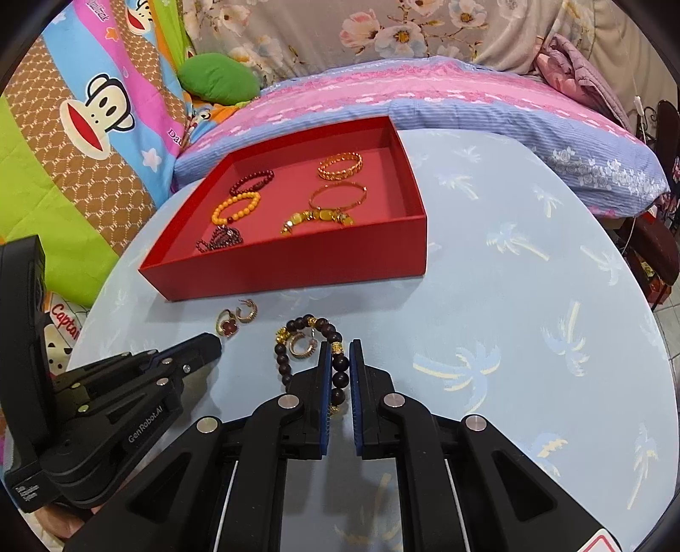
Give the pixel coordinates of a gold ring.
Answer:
[225,325]

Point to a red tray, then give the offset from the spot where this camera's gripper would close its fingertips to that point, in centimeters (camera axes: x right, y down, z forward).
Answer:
[297, 265], offset (-3.0, -5.0, 4.2)

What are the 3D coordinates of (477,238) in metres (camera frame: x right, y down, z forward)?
(0.107, -0.038, 0.186)

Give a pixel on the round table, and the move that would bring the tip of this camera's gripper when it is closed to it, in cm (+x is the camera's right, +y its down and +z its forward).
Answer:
(531, 297), offset (12.7, -2.9, 1.5)

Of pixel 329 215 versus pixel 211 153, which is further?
pixel 211 153

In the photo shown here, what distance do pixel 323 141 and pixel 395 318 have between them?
0.27m

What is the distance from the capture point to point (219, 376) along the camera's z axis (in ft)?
0.53

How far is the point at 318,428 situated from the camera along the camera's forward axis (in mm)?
69

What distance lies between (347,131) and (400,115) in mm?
141

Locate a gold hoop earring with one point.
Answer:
(246, 312)

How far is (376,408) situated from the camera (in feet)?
0.25

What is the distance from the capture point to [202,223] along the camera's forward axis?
0.28m

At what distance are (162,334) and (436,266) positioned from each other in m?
0.24

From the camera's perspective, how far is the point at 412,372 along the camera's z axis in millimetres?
138

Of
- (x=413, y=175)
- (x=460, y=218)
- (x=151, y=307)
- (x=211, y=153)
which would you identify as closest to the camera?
(x=413, y=175)

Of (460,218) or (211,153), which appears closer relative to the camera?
(460,218)

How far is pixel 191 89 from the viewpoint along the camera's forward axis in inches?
23.97

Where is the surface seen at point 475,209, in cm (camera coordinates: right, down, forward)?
(12.0, -6.8, 20.7)

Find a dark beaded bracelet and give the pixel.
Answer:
(340, 363)

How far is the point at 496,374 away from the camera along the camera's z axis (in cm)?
12.3

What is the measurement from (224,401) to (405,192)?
8.67 inches

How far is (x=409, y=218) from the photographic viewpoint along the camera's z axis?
138mm
